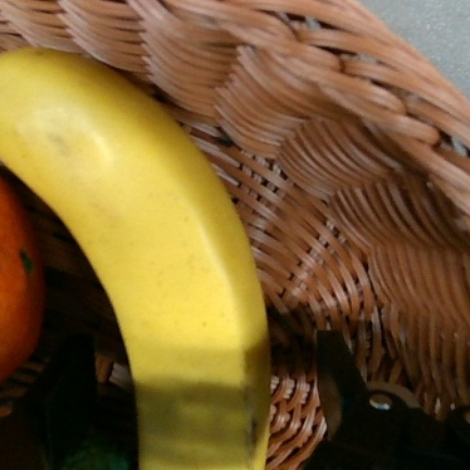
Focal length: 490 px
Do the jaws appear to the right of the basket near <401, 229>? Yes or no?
no
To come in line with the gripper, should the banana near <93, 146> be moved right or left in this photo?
right
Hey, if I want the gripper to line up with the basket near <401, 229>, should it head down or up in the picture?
up
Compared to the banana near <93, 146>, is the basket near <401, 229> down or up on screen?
down
